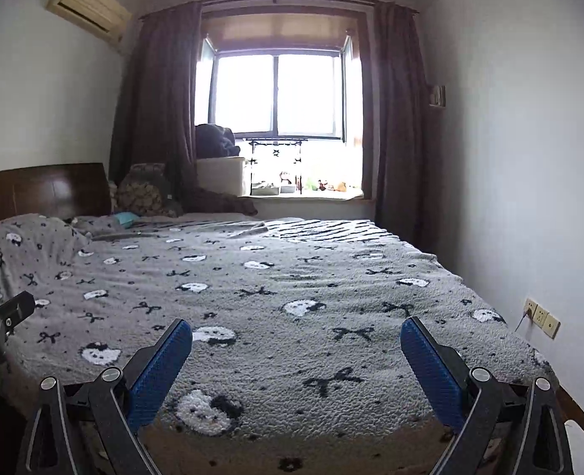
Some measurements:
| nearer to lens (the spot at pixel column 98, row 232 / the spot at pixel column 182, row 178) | the spot at pixel column 98, row 232 |
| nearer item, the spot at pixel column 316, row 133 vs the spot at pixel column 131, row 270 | the spot at pixel column 131, row 270 |
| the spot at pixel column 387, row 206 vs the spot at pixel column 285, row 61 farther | the spot at pixel column 285, row 61 |
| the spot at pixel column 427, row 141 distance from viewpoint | 5.6 feet |
